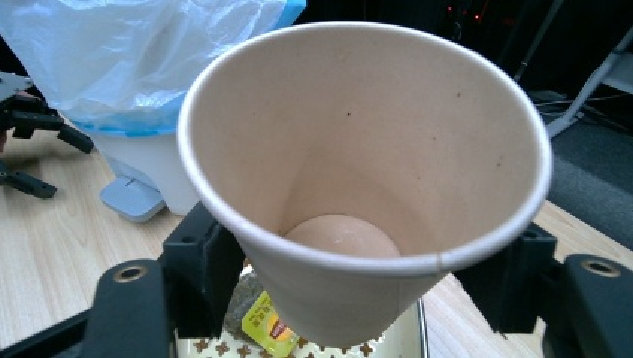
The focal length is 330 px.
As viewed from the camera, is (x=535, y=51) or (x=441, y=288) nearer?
(x=441, y=288)

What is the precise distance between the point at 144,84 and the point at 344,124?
0.185 m

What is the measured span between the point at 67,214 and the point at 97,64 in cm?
22.5

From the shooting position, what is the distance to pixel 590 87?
1.538m

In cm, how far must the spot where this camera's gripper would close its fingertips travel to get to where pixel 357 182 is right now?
3.2

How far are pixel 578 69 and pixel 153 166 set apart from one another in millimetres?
2172

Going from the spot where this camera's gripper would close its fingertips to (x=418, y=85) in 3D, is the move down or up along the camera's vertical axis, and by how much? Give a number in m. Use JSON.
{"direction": "up", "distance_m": 0.033}

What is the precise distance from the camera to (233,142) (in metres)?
0.084

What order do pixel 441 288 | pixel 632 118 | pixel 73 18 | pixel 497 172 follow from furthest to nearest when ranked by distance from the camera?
pixel 632 118, pixel 441 288, pixel 73 18, pixel 497 172

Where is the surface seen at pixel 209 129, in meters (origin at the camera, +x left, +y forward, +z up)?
(0.024, 0.073, 0.011)

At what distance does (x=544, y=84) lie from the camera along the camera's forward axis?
1.864 meters

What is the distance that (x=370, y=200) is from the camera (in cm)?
14.8

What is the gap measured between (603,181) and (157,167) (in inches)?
71.62

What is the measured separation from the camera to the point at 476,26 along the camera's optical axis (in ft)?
6.126

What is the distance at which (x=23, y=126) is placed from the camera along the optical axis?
14.99 inches

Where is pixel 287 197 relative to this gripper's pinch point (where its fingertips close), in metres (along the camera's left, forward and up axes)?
(0.021, 0.025, -0.001)

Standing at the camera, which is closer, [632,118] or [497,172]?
[497,172]

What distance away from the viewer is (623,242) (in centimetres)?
121.0

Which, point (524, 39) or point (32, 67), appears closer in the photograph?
point (32, 67)

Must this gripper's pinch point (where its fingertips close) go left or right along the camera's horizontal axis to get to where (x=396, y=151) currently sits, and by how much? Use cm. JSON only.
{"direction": "right", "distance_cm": 1.9}

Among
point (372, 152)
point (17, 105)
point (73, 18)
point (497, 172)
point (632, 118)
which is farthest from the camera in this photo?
point (632, 118)

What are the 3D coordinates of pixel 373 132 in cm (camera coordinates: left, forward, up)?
(-2.0, 11.3, 1.6)

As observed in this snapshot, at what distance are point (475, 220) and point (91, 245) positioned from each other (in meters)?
0.383

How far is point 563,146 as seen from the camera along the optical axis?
62.60 inches

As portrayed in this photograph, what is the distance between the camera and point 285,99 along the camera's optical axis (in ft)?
0.312

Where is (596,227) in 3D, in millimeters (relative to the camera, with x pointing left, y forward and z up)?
(-1091, 1253, -190)
